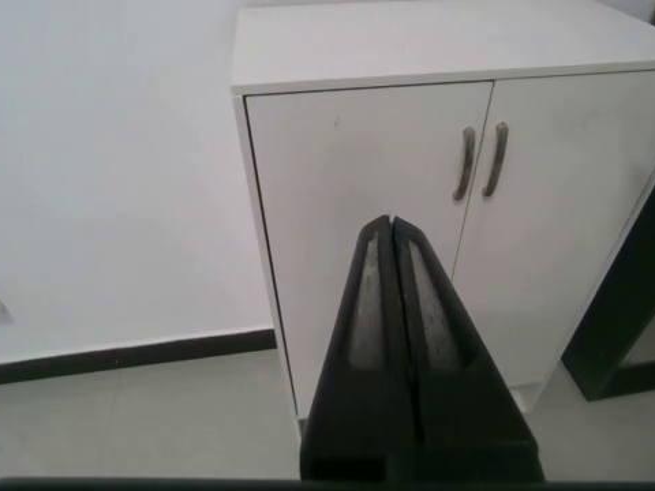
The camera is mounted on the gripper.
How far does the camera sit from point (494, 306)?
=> 695 mm
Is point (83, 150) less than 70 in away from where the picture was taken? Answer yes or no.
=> yes
